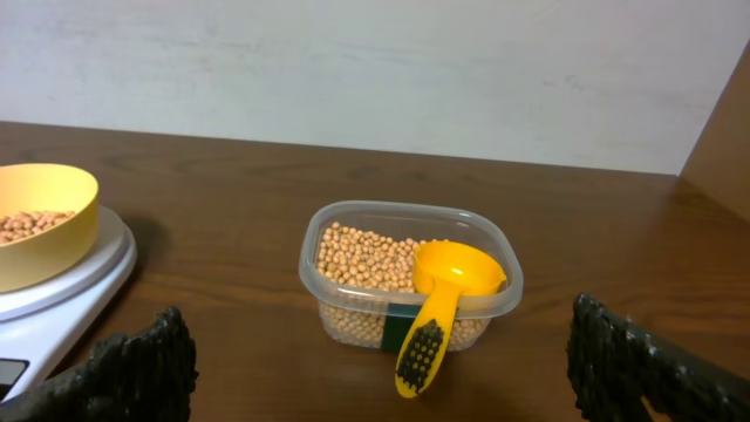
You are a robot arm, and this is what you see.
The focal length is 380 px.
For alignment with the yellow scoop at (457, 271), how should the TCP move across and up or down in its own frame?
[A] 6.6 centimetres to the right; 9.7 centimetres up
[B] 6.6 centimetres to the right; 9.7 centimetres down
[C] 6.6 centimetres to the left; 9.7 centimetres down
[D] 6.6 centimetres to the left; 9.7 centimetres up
B
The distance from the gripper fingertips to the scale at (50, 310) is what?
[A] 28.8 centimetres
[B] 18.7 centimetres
A
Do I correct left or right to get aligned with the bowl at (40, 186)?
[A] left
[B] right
A
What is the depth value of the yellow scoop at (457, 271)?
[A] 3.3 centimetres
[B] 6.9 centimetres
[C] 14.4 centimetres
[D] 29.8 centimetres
D
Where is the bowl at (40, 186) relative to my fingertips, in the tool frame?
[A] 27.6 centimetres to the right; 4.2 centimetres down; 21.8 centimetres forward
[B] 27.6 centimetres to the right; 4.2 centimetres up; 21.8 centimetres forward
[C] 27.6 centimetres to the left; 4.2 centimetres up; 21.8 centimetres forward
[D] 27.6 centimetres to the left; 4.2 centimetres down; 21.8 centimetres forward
D
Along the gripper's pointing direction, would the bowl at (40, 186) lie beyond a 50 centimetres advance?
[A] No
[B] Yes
A
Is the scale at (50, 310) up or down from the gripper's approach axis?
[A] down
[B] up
A
